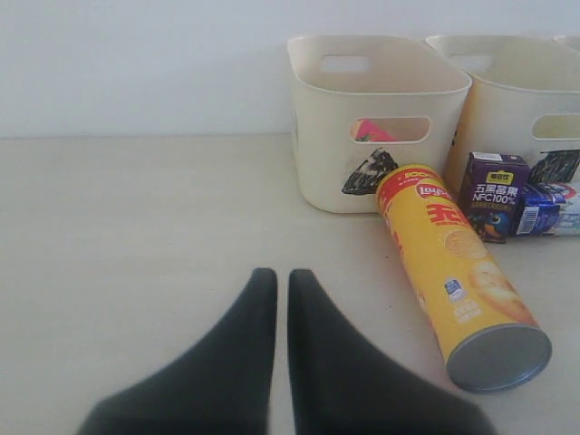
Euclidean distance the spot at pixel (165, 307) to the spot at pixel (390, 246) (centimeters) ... 22.4
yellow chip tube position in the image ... (458, 278)
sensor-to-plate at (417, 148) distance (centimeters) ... no plate in view
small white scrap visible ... 0
